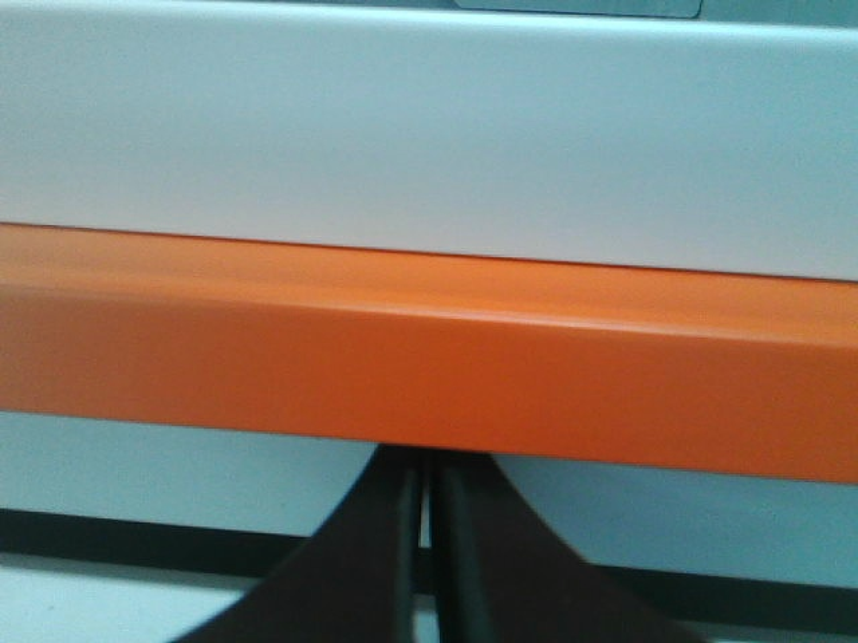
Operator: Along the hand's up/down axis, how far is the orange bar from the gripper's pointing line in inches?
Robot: up by 1.3
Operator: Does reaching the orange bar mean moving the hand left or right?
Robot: right
